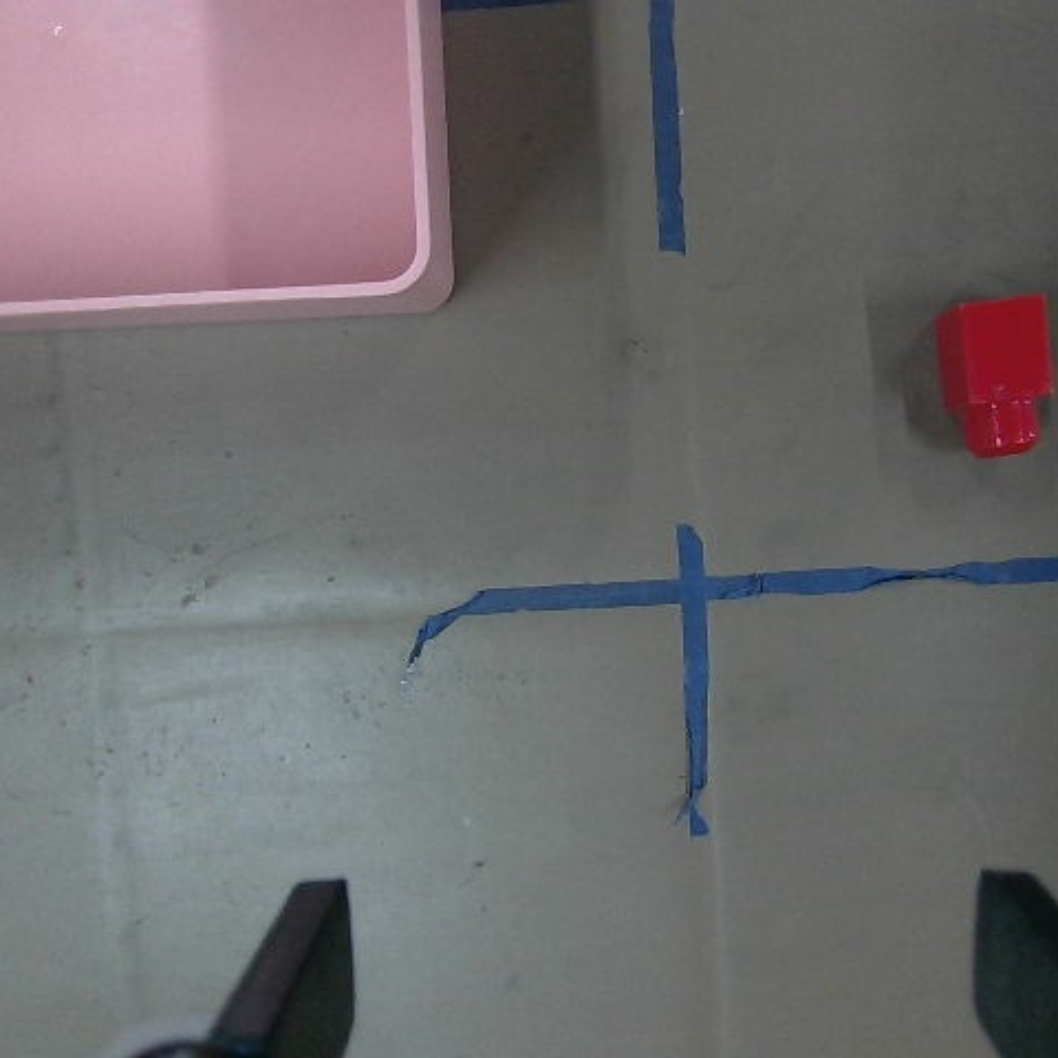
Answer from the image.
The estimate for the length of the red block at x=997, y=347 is 5.7 cm.
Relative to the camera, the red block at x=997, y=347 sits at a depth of 37.2 cm.
